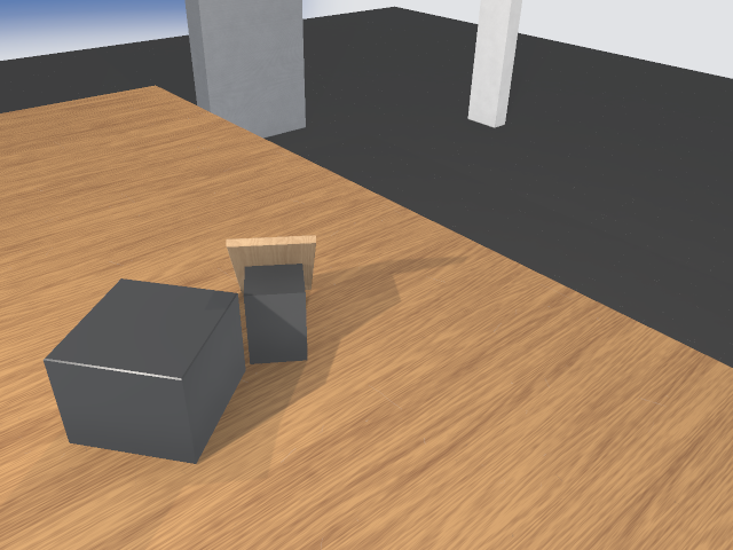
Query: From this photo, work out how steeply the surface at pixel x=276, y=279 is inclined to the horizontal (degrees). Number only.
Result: 0
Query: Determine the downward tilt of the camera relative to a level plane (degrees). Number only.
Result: 32
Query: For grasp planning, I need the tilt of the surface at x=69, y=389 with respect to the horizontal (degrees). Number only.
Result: 90
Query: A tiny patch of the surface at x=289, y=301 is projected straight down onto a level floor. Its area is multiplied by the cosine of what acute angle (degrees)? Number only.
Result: 90
